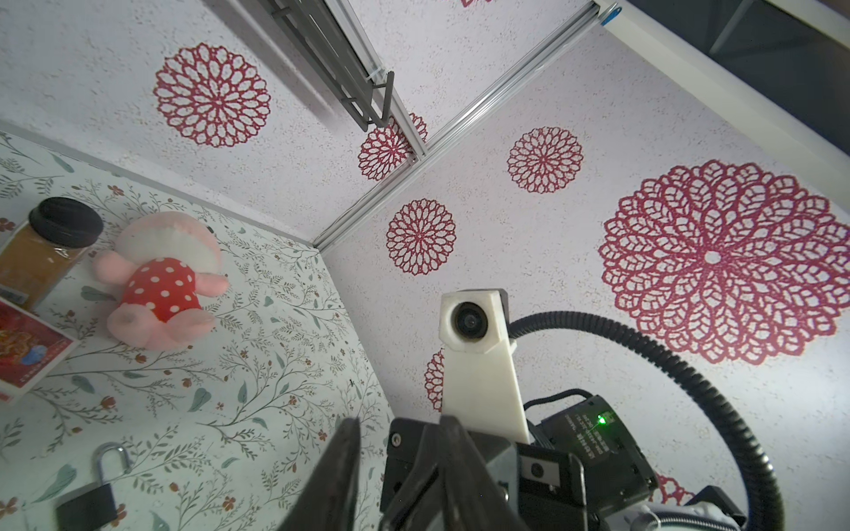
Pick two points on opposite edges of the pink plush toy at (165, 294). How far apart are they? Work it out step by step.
Physical size: about 16.5 cm
Opposite edges: (147, 215), (177, 348)
Size in the image = sqrt((177 - 147)^2 + (348 - 215)^2) = 136 px
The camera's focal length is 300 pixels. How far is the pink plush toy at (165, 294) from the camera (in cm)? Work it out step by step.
Depth = focal length * physical size / size in the image = 300 * 16.5 / 136 = 36.4 cm
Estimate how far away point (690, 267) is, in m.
0.603
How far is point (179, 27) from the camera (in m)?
0.409
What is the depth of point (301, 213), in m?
0.828
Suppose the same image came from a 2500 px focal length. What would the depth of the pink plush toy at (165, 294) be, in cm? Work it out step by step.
Depth = focal length * physical size / size in the image = 2500 * 16.5 / 136 = 303.3 cm
